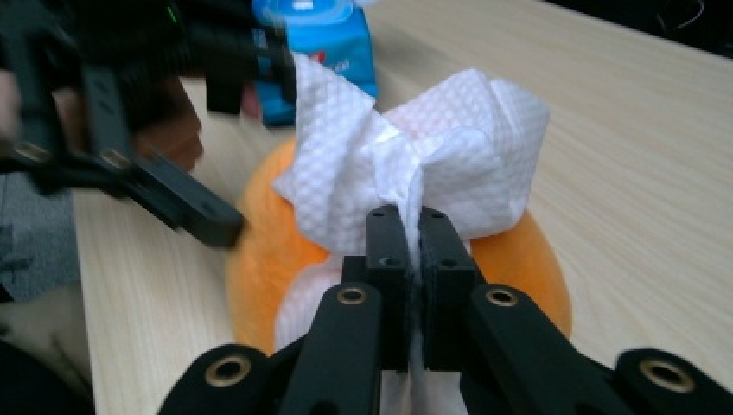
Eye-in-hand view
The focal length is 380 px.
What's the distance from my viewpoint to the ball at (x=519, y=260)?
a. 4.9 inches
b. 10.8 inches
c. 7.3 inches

a

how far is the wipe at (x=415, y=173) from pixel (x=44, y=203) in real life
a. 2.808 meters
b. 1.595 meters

b

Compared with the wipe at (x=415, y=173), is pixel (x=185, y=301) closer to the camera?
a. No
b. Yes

a

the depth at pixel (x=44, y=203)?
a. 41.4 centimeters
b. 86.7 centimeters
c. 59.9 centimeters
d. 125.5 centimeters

d

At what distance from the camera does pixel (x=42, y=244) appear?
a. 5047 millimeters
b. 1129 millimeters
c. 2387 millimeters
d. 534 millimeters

b

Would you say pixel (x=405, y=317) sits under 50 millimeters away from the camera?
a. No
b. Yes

a

